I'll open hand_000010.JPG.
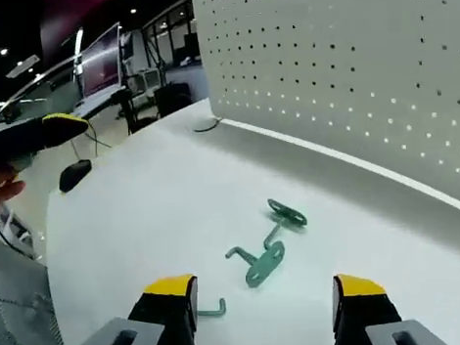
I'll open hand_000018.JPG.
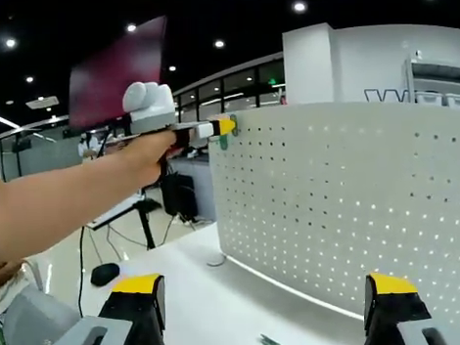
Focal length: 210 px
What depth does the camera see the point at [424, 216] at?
169 mm
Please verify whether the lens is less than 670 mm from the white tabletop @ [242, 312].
yes
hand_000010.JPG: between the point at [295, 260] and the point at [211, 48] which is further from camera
the point at [211, 48]
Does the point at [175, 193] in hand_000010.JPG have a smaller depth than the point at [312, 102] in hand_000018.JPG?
yes
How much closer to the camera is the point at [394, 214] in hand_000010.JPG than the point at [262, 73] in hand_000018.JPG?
3522 mm
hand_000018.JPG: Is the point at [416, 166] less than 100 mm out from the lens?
no
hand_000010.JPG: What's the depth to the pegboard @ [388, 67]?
147 mm
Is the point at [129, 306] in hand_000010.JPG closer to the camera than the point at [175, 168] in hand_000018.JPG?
yes
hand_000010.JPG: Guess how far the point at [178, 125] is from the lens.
473 mm
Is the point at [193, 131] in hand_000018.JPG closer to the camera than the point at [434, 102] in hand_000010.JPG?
no
